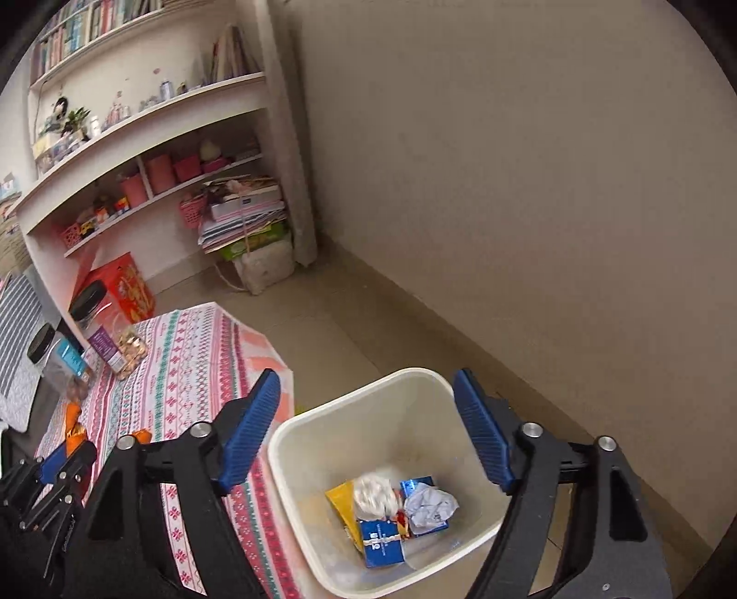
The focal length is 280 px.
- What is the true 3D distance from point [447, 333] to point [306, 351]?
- It's about 37.8 cm.
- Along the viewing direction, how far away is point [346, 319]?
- Depth: 84.2 cm.
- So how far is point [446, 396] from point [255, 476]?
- Roughly 24.2 cm in a straight line.
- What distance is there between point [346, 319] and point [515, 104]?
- ~70.0 cm
